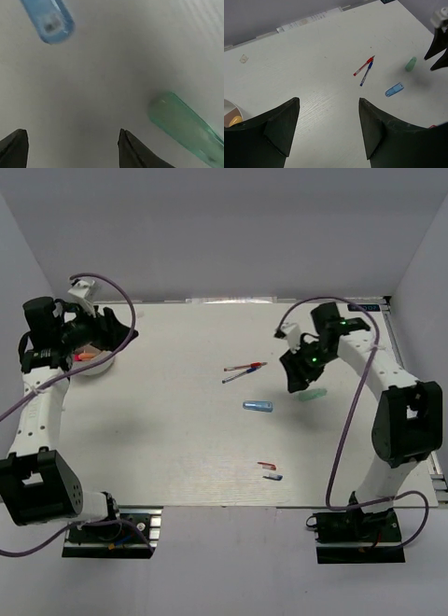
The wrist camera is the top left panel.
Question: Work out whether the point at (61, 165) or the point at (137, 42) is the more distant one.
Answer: The point at (61, 165)

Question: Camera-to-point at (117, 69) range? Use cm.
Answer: Approximately 23.9 cm

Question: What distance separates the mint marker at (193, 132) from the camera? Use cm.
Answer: Approximately 23.7 cm

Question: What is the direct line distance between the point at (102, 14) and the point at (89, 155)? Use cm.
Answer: Approximately 12.3 cm

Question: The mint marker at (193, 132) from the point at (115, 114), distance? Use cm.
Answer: Approximately 6.3 cm

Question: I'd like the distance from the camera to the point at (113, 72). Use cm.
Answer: Approximately 24.1 cm

